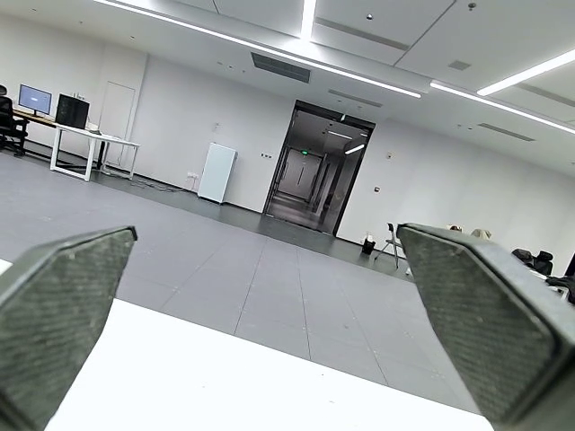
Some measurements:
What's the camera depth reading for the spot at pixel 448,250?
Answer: 6.9 cm or so.
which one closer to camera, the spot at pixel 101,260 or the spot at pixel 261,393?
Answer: The spot at pixel 101,260.
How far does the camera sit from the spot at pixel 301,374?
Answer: It's 42.3 cm away.
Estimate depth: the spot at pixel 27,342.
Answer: The camera is 5.3 cm from the spot at pixel 27,342.
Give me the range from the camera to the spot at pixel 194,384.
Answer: Looks like 34.9 cm.
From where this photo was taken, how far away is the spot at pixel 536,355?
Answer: Estimated at 4.8 cm.
